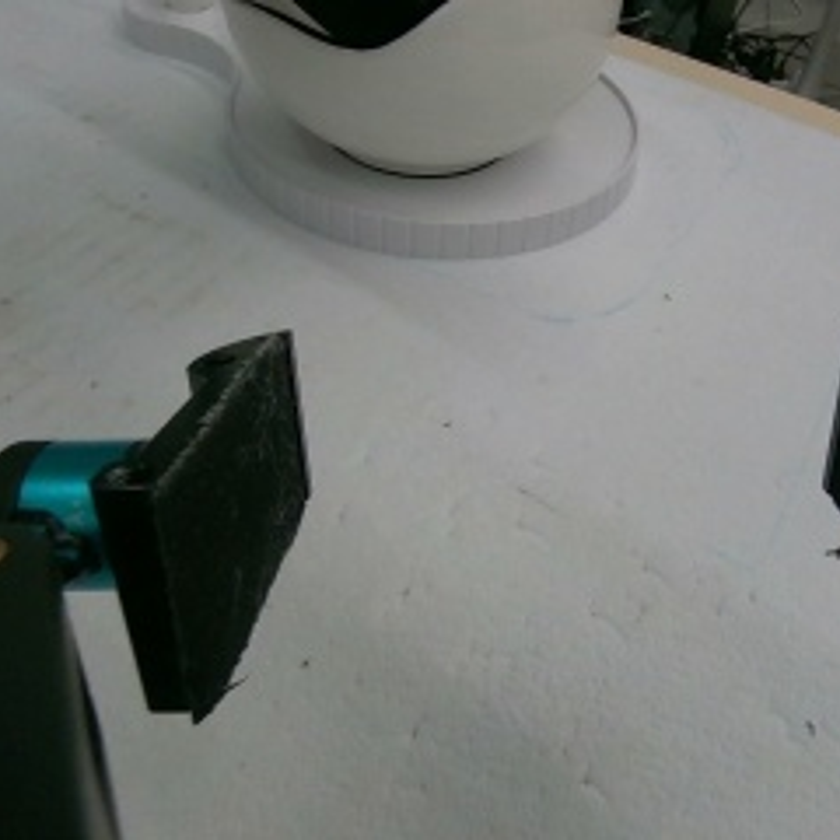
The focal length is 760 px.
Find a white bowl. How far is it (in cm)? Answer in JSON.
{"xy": [432, 103], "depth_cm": 23.3}
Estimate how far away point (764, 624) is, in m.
0.187
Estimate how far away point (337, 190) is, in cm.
26.7
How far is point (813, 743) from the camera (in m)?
0.169
